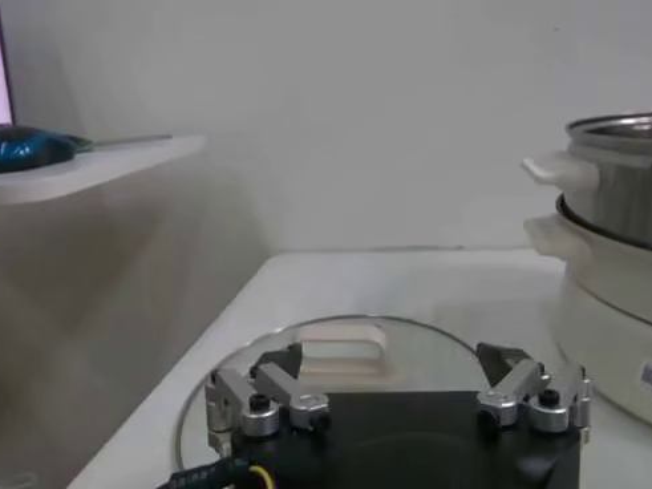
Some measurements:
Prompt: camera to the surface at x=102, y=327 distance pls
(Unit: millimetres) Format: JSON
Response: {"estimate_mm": 858}

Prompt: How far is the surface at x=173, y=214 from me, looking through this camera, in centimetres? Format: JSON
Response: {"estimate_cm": 76.9}

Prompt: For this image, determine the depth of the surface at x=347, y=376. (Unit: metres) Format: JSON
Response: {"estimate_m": 0.375}

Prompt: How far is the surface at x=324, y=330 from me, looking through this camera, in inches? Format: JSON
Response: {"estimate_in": 15.0}

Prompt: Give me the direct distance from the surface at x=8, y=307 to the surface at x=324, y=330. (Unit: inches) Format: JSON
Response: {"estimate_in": 30.5}

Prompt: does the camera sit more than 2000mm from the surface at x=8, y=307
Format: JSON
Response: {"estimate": false}

